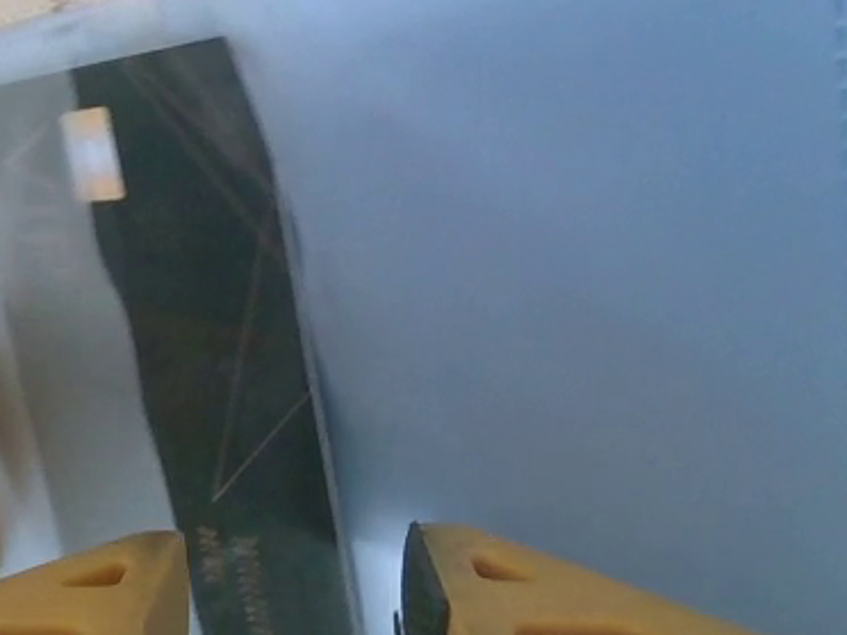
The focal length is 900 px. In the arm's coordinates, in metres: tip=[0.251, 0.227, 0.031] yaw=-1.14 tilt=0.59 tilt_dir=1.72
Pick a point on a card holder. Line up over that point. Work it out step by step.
Card holder: pixel (597, 274)
Going straight down, the gripper lands at: (379, 490)
Offset right in the picture: about 0.024 m
Offset up in the picture: about 0.032 m
Picture right, in the arm's axes = (cos(yaw), sin(yaw)) = (cos(-1.14), sin(-1.14)) = (0.418, -0.909)
Picture up, in the arm's axes = (-sin(yaw), cos(yaw)) = (0.909, 0.418)
Move = offset right * picture right + offset up * picture up = 0.024 * (0.418, -0.909) + 0.032 * (0.909, 0.418) = (0.039, -0.008) m
Target = tip + move = (0.251, 0.227) + (0.039, -0.008) = (0.290, 0.219) m
Distance to move = sqrt(0.039^2 + (-0.008)^2) = 0.040 m
Lined up before the move (within 0.02 m)? 0.040 >= 0.02, so no
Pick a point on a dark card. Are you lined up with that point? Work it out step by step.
Dark card: pixel (256, 388)
Going straight down, the gripper lands at: (379, 490)
Offset right in the picture: about -0.016 m
Offset up in the picture: about 0.010 m
Picture right, in the arm's axes = (cos(yaw), sin(yaw)) = (cos(-1.14), sin(-1.14)) = (0.418, -0.909)
Picture up, in the arm's axes = (-sin(yaw), cos(yaw)) = (0.909, 0.418)
Move = offset right * picture right + offset up * picture up = -0.016 * (0.418, -0.909) + 0.010 * (0.909, 0.418) = (0.002, 0.019) m
Target = tip + move = (0.251, 0.227) + (0.002, 0.019) = (0.253, 0.246) m
Distance to move = sqrt(0.002^2 + 0.019^2) = 0.019 m
Lined up (within 0.02 m)? 0.019 < 0.02, so yes
